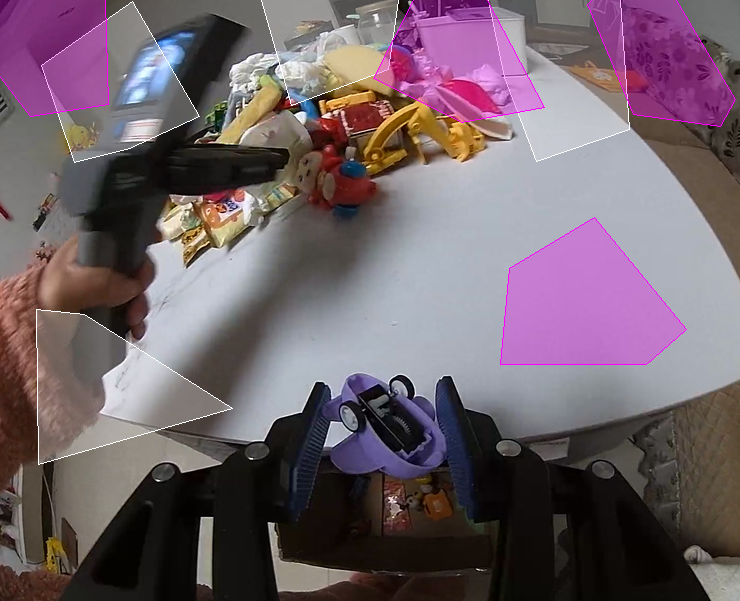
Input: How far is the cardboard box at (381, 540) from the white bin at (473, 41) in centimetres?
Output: About 106 cm
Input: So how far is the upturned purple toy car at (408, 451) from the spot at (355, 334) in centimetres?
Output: About 13 cm
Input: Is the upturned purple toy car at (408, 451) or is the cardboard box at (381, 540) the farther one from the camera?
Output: The cardboard box
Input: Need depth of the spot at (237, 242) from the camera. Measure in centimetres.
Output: About 33 cm
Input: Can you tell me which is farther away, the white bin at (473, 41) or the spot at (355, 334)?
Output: The white bin at (473, 41)
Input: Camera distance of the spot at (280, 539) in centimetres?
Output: About 45 cm
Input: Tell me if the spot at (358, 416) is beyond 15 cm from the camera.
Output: No
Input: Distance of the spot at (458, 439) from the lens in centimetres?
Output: About 8 cm
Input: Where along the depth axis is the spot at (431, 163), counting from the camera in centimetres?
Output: About 30 cm
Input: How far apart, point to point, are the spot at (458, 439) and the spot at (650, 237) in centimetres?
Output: About 24 cm
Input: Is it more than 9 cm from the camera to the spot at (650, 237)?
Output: Yes
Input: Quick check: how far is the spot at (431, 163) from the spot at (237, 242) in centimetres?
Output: About 22 cm
